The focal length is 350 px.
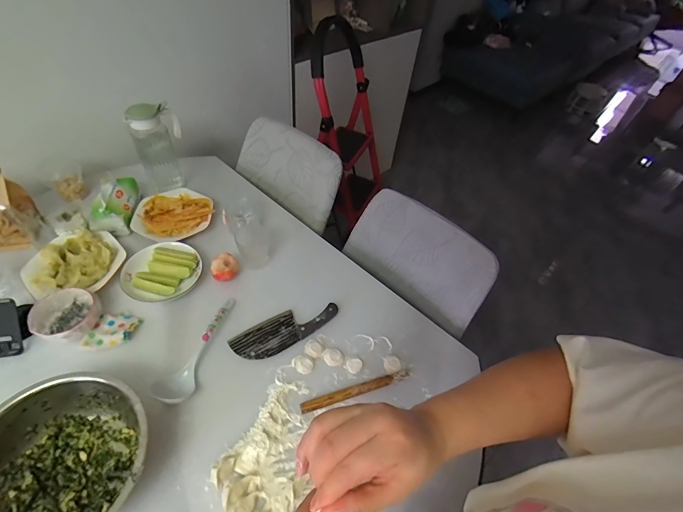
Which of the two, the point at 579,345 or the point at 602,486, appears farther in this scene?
the point at 579,345

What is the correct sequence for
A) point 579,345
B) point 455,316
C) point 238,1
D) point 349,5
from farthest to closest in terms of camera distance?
point 349,5, point 238,1, point 455,316, point 579,345

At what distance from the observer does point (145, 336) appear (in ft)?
2.500

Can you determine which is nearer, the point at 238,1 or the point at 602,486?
the point at 602,486

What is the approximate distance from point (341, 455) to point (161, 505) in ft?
1.686

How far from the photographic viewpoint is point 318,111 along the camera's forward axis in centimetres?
131.8

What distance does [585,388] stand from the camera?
31.7 centimetres

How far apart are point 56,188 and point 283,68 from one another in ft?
3.093

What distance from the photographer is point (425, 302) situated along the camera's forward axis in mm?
924

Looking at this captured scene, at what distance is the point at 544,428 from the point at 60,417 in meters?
0.782

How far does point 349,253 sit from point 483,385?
0.721m

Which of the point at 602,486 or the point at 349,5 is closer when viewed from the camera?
the point at 602,486

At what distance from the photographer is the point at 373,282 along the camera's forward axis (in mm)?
902

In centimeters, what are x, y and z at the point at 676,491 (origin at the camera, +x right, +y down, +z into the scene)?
(19.5, 13.7, 20.3)

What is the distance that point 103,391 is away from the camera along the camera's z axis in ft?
2.077

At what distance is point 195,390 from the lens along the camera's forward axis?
0.700 meters

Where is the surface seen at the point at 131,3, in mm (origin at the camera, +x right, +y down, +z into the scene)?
(-788, -947, 1305)

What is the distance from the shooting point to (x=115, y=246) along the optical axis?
0.892 meters

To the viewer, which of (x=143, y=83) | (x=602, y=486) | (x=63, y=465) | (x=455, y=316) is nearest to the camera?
(x=602, y=486)

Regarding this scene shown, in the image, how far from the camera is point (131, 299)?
0.827m

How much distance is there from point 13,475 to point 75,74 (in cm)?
145.2

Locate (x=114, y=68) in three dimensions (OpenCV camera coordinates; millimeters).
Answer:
(-922, -765, 1418)

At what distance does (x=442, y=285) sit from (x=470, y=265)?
90mm
